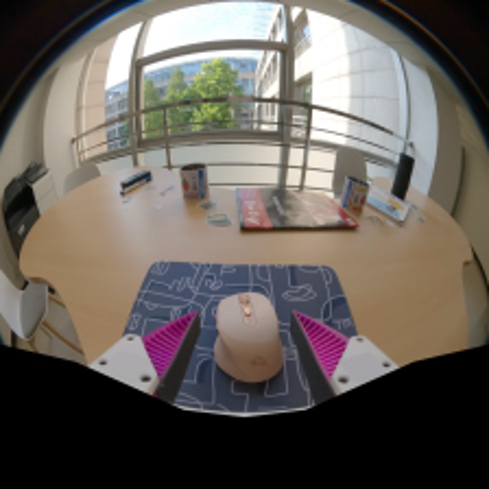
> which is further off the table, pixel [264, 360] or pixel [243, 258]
Pixel [264, 360]
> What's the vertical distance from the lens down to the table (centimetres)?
About 21.7 centimetres
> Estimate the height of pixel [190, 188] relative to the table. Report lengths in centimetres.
About 3.6 centimetres
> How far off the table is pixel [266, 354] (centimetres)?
About 4.7 centimetres
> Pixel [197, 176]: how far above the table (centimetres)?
About 6.6 centimetres
